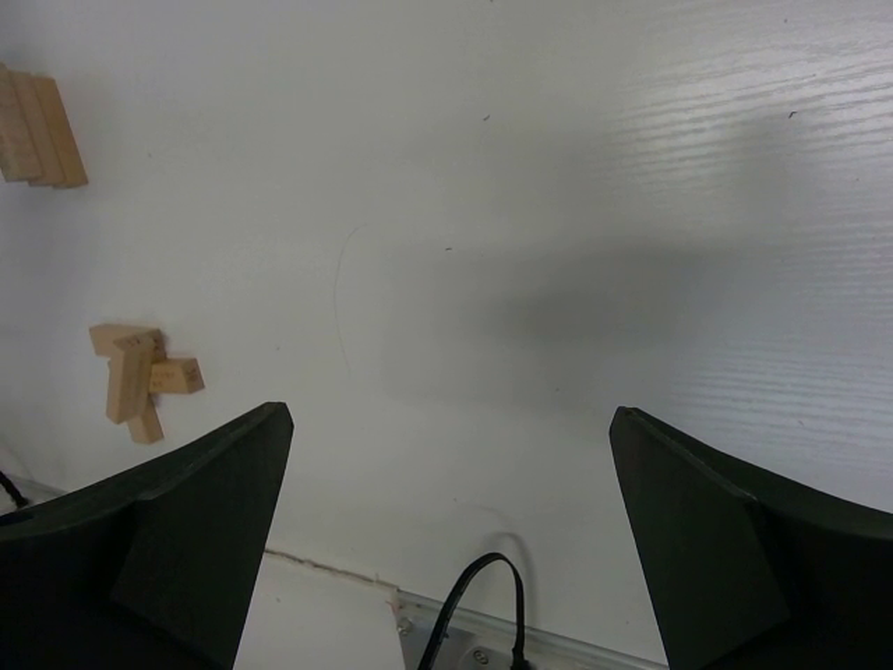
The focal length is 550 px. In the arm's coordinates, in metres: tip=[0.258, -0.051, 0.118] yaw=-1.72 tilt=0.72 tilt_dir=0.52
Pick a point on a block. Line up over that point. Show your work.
Block: pixel (48, 91)
Where the gripper would land: (582, 311)
Error right in the picture ≈ -0.396 m
Error up in the picture ≈ 0.118 m
Picture right, in the arm's axes = (cos(yaw), sin(yaw)) = (cos(-1.72), sin(-1.72)) = (-0.149, -0.989)
Picture up, in the arm's axes = (-sin(yaw), cos(yaw)) = (0.989, -0.149)
Move = error right · picture right + error up · picture up = -0.396 · (-0.149, -0.989) + 0.118 · (0.989, -0.149) = (0.176, 0.374) m
Goal = tip + move = (0.258, -0.051) + (0.176, 0.374) = (0.434, 0.323) m
Distance to move = √(0.176² + 0.374²) = 0.413 m
Lined up before the move (within 0.02 m)? 0.413 ≥ 0.02, so no
